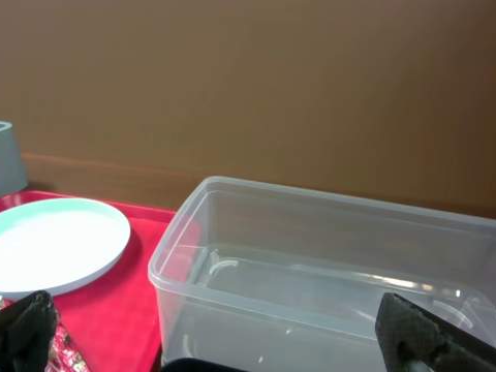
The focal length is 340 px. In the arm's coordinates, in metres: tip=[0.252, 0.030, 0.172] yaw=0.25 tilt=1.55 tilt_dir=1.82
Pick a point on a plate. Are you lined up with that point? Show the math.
Plate: at (43, 246)
Where the gripper would land if lowered vertically: below the image
Error right in the image ~ -0.194 m
Error up in the image ~ 0.254 m
Image right, in the arm's axes = (cos(yaw), sin(yaw)) = (cos(0.25), sin(0.25)) = (0.969, 0.247)
Image up, in the arm's axes = (-sin(yaw), cos(yaw)) = (-0.247, 0.969)
Move = error right * image right + error up * image up = -0.194 * (0.969, 0.247) + 0.254 * (-0.247, 0.969) = (-0.251, 0.198) m
New position = tip + move = (0.252, 0.030) + (-0.251, 0.198) = (0.001, 0.228) m
Distance to move = sqrt((-0.251)**2 + 0.198**2) = 0.320 m
Lined up (within 0.02 m)? 0.320 >= 0.02, so no
